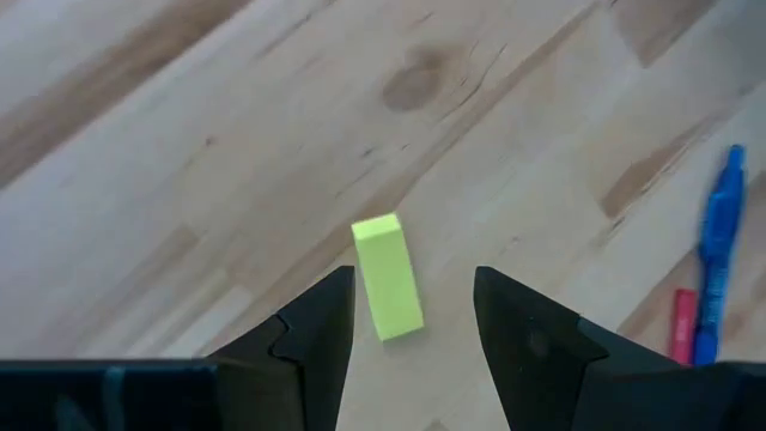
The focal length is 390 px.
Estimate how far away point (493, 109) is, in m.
0.177
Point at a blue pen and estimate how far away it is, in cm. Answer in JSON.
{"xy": [718, 256], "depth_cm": 20.1}
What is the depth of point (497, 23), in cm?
17.6
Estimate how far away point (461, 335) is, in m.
0.177
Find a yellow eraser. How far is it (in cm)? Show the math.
Location: (385, 275)
Endpoints: (373, 218), (402, 334)
Size in pixels = √((402 - 373)² + (334 - 218)²) = 120 px
True size ≈ 5.0 cm
Distance = focal length · true size / size in pixels = 390 · 5.0 / 120 = 16.2 cm
